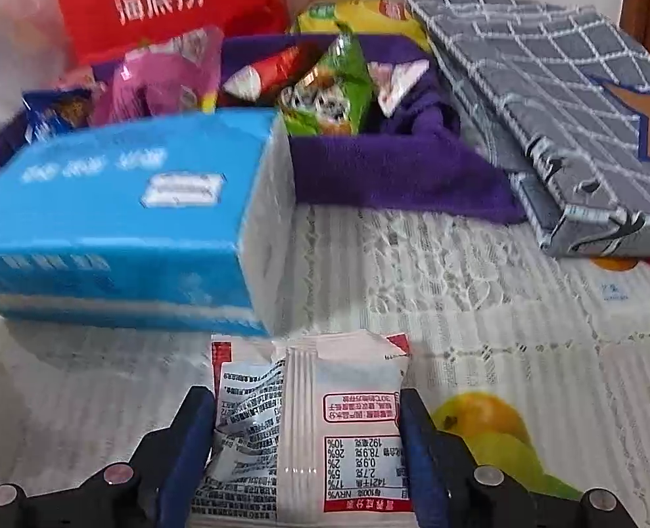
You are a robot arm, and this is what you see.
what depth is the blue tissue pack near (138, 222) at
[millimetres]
~121 mm
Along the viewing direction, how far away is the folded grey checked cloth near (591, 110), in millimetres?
~248 mm
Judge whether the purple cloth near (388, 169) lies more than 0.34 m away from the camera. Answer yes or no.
No
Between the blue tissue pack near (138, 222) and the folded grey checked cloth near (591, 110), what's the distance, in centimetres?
~31.5 cm
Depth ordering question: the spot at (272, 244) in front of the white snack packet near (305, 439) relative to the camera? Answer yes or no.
No
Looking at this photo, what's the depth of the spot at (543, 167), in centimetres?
~17.1 cm
